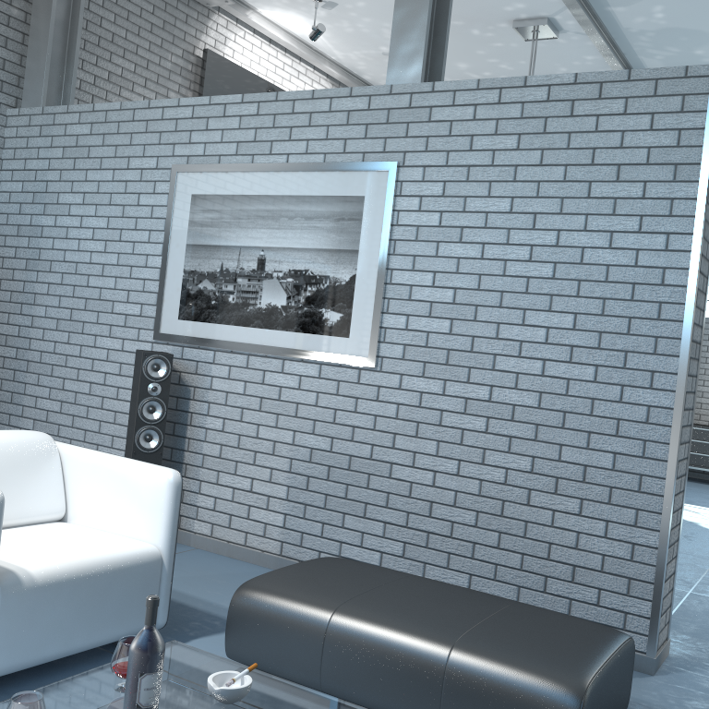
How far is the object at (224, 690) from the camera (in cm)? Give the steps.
Edge pixels: (207, 682), (252, 682)
Real span: about 11.1 cm
Span in pixels = 252 - 207 = 45 px
Focal length: about 820 px
Depth = focal length * real span / span in pixels = 820 * 11.1 / 45 = 202.3 cm
